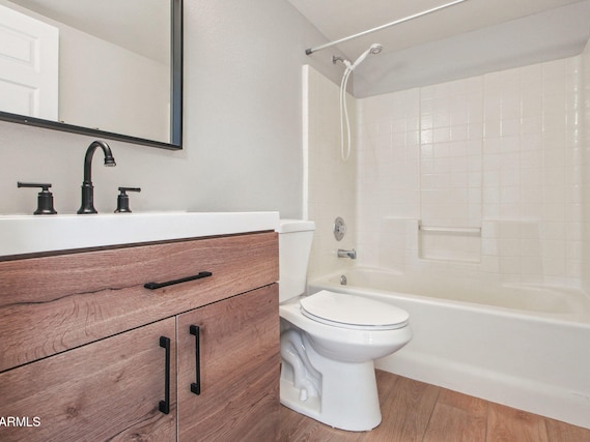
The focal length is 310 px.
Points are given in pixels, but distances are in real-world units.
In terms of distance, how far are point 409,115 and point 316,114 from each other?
83cm

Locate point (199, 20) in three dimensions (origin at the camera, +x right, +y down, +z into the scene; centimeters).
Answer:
(-40, -85, 132)

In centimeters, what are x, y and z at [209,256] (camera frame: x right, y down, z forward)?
(-22, 9, 80)

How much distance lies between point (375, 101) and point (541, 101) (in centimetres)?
111

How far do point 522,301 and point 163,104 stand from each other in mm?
2337

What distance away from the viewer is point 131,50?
1.09 m

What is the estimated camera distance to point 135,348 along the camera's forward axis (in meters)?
0.63

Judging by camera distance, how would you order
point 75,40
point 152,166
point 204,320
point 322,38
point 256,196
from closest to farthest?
point 204,320
point 75,40
point 152,166
point 256,196
point 322,38

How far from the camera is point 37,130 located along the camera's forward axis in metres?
0.88

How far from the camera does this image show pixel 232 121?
4.89 feet

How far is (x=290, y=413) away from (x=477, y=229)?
1726 mm

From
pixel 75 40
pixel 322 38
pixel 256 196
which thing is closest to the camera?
pixel 75 40

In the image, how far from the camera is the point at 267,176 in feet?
5.62

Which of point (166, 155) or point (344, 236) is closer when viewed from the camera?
point (166, 155)

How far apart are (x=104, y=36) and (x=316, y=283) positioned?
1.56m

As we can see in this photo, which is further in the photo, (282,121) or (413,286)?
(413,286)

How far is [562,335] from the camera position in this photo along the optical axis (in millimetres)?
1328

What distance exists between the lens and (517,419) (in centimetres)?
134

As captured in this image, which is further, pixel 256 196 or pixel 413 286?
pixel 413 286

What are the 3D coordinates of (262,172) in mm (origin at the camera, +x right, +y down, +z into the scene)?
(-174, -264, 1683)

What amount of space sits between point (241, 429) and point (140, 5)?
4.72 ft

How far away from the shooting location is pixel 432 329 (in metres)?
1.60

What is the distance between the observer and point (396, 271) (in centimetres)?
244
